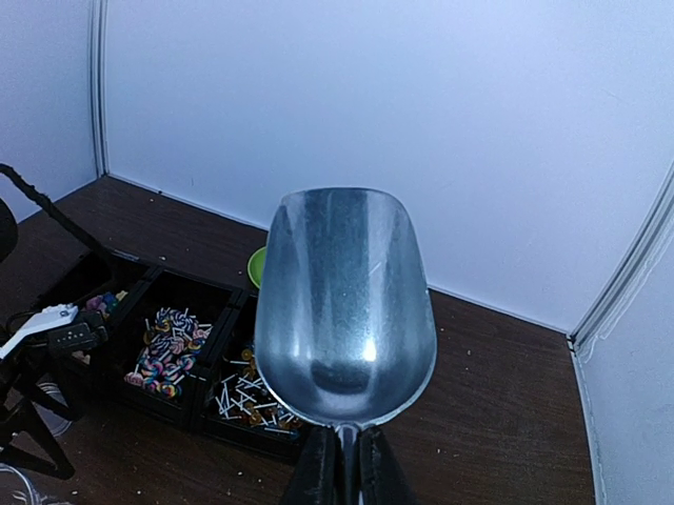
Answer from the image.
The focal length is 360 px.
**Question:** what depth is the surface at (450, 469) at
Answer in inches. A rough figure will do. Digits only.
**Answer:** 14

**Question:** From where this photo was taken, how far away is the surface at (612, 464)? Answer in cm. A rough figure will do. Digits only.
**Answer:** 38

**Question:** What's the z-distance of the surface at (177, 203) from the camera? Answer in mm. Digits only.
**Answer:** 706

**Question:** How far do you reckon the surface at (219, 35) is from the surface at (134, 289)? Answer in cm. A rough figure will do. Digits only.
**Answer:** 47

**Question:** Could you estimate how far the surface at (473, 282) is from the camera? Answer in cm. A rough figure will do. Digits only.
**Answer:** 64

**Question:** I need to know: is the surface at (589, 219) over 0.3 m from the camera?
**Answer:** Yes.

